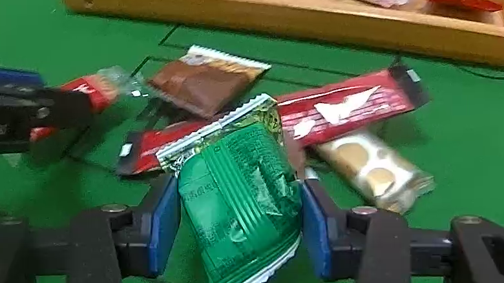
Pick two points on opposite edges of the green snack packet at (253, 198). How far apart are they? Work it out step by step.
Real size ≈ 3.3 cm
Edges: (189, 221), (299, 182)
Size in pixels = sqrt((299 - 189)^2 + (221 - 182)^2) = 117 px
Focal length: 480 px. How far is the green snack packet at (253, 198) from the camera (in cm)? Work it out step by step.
Distance from the camera = focal length * real size / size in pixels = 480 * 3.3 / 117 = 13.5 cm
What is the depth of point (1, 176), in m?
0.234
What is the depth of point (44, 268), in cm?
8.5
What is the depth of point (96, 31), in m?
0.350
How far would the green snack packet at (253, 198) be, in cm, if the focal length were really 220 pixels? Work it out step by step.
Distance from the camera = focal length * real size / size in pixels = 220 * 3.3 / 117 = 6.2 cm
